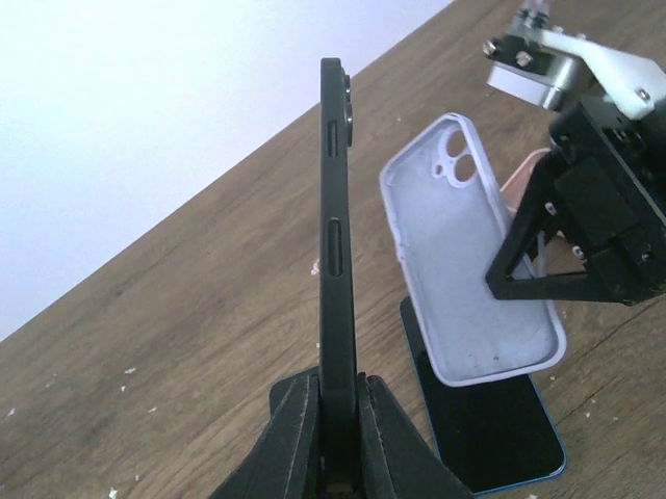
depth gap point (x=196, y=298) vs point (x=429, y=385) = 181 millimeters
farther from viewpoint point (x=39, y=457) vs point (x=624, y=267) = Point (x=39, y=457)
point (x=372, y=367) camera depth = 320 millimeters
